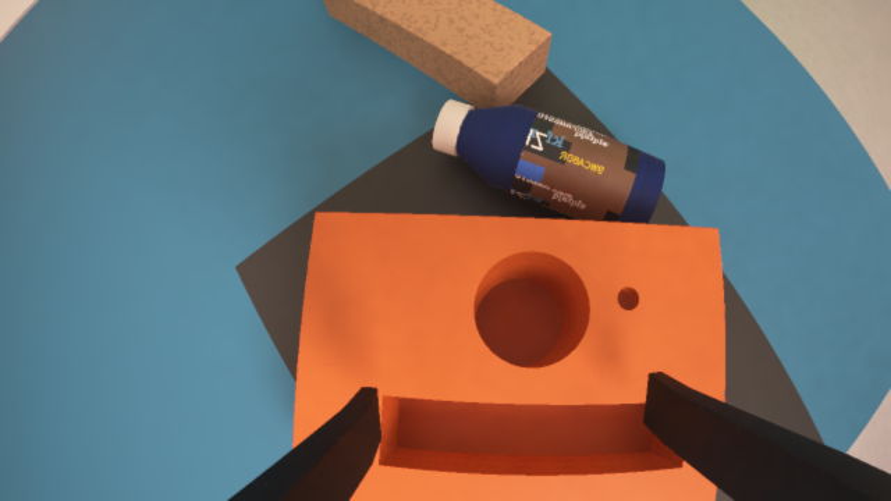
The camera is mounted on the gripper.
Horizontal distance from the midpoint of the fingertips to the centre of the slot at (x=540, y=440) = 2 centimeters
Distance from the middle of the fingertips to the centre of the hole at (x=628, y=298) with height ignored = 6 centimeters
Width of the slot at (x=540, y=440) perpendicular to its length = 3 centimeters
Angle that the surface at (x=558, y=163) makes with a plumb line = 63°
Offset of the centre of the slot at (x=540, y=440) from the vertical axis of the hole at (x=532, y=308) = 5 centimeters
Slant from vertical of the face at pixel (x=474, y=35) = 90°
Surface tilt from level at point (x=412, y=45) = 90°
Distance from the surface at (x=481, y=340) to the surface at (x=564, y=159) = 10 centimeters
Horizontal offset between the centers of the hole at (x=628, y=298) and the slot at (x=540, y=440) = 7 centimeters
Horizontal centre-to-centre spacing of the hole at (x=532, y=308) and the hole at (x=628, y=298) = 4 centimeters
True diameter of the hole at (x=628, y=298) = 1 centimeter
